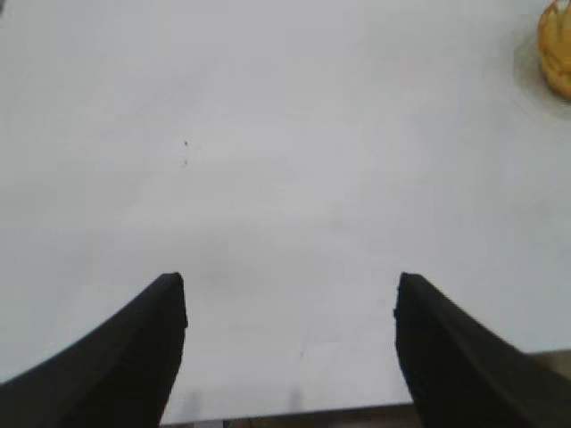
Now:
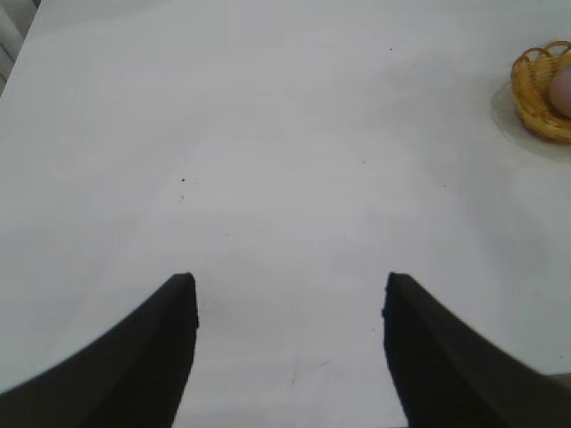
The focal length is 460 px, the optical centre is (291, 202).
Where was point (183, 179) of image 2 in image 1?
[186, 142]
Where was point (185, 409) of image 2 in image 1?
[192, 380]
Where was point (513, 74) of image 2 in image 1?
[540, 27]
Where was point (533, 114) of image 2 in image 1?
[559, 72]
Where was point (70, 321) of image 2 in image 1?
[74, 290]
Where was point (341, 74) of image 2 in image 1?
[352, 25]
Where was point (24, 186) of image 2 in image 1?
[19, 148]
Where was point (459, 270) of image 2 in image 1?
[472, 240]
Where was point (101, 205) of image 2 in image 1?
[100, 169]
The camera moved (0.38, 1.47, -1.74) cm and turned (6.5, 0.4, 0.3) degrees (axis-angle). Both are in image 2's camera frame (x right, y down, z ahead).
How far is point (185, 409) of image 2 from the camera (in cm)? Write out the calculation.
In image 1: (192, 380)
Lens distortion: small
With the camera's turn undone = (192, 380) rotated by (-6.5, -0.4, -0.3) degrees = (184, 444)
Shift in y = 444 − 409 = 35 px
Pixels from centre = 444 − 202 = 242 px
Depth = (focal length × move down − pixels from centre × move ahead) / shift = (460 × 1.47 − 242 × (-1.74)) / 35 = (676.2 − (-421.08)) / 35 = 1097.28 / 35 = 31.4 cm
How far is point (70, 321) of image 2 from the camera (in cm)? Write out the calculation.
In image 1: (74, 290)
Lens distortion: small
With the camera's turn undone = (74, 290) rotated by (-6.5, -0.4, -0.3) degrees = (64, 347)
Shift in y = 347 − 321 = 26 px
Pixels from centre = 347 − 202 = 145 px
Depth = (focal length × move down − pixels from centre × move ahead) / shift = (460 × 1.47 − 145 × (-1.74)) / 26 = (676.2 − (-252.3)) / 26 = 928.5 / 26 = 35.7 cm
